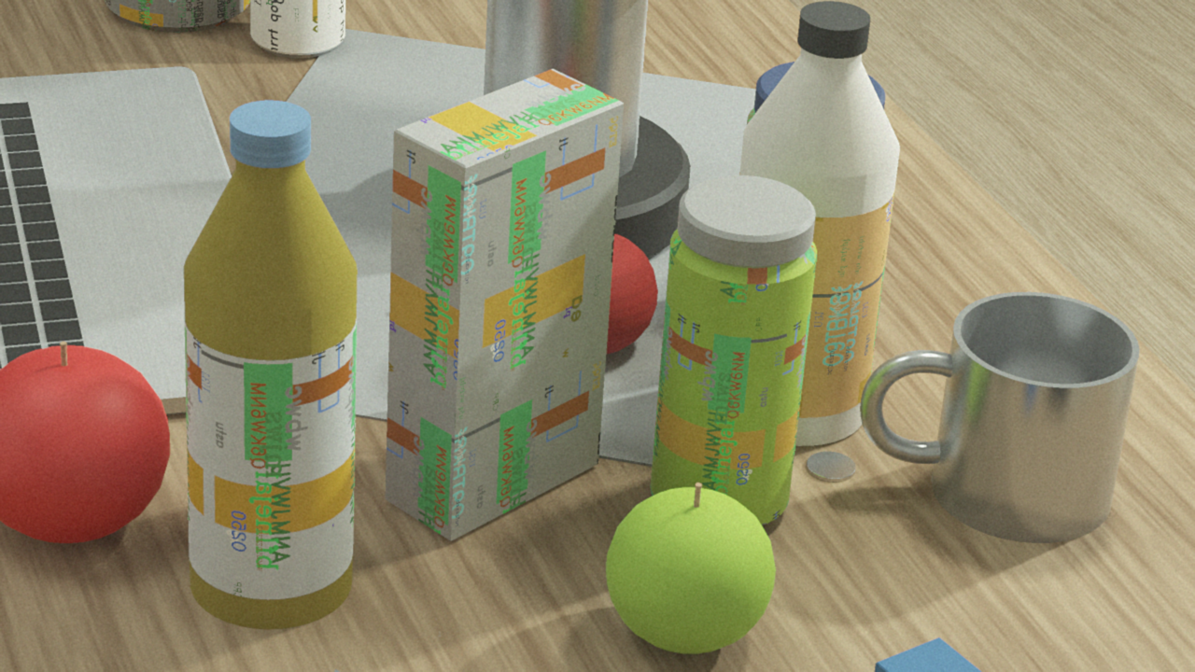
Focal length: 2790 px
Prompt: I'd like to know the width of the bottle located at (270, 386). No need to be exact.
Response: 7 cm

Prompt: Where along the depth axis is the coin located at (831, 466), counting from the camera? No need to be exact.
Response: 124 cm

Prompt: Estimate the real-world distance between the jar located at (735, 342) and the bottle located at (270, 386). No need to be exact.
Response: 20 cm

